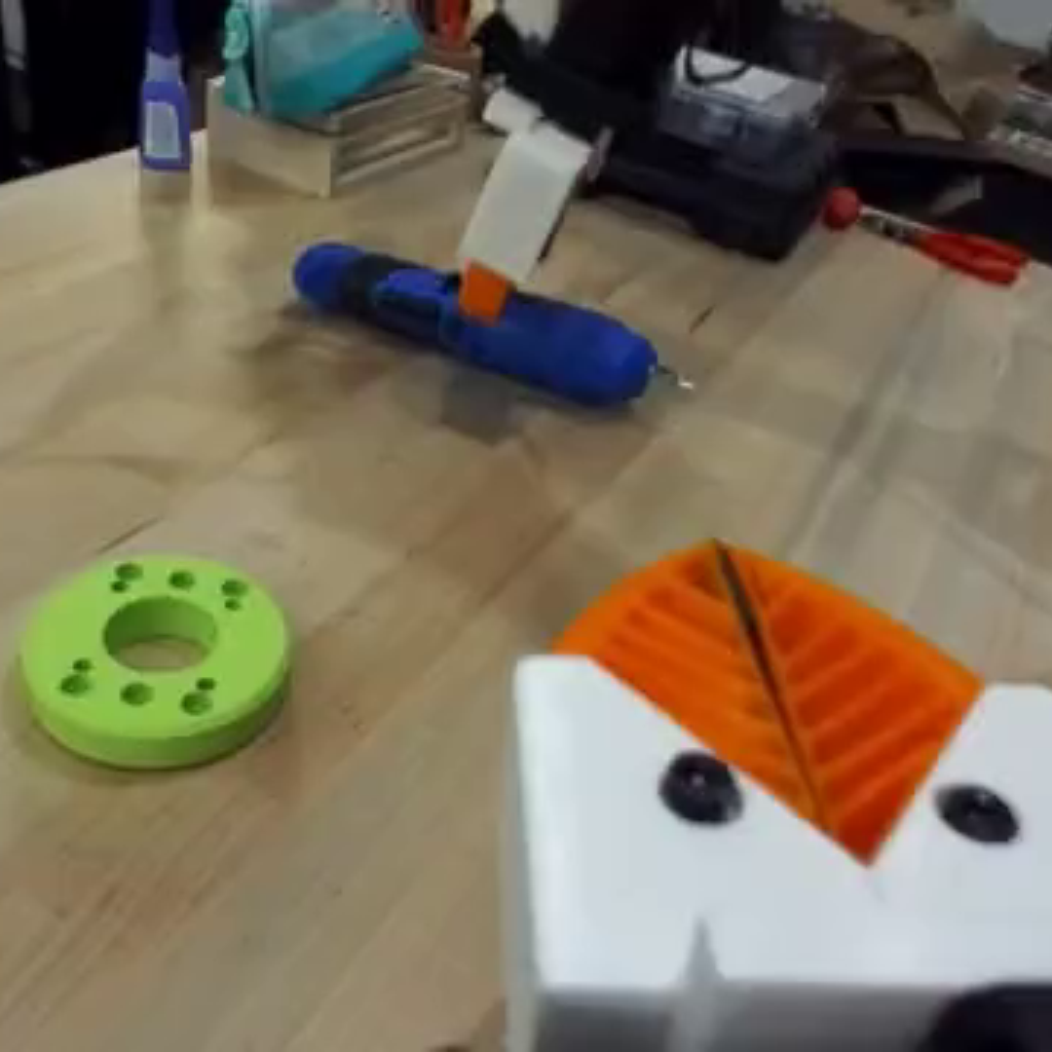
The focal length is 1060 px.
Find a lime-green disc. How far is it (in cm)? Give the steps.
Location: (141, 717)
Edge pixels: (21, 661), (287, 661)
Apparent size = 287 - 21 = 266 px
Actual size: about 8.5 cm
Distance = focal length * actual size / apparent size = 1060 * 8.5 / 266 = 33.9 cm
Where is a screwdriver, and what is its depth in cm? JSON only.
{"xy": [980, 258], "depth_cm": 82.8}
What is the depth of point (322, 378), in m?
0.558
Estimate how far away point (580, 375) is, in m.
0.553
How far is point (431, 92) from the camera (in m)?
0.845
